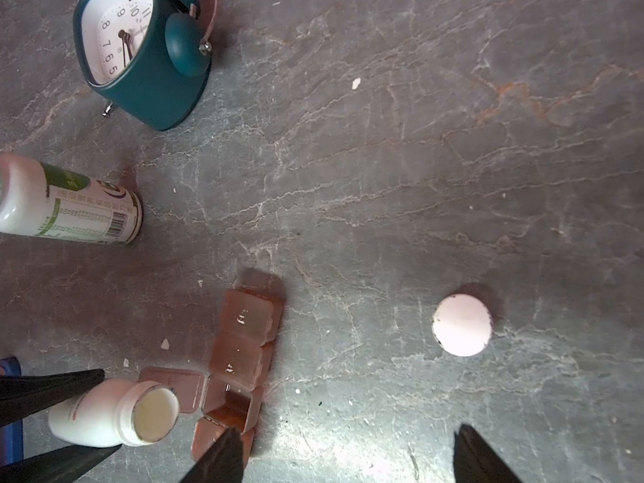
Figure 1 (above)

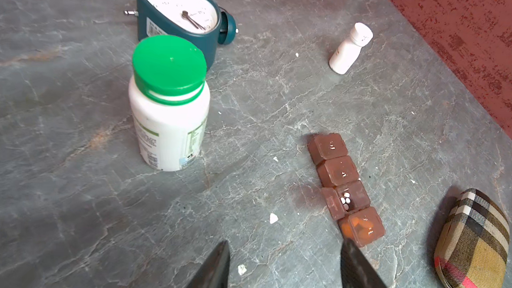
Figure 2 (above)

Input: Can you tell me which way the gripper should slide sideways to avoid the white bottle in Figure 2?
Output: Left
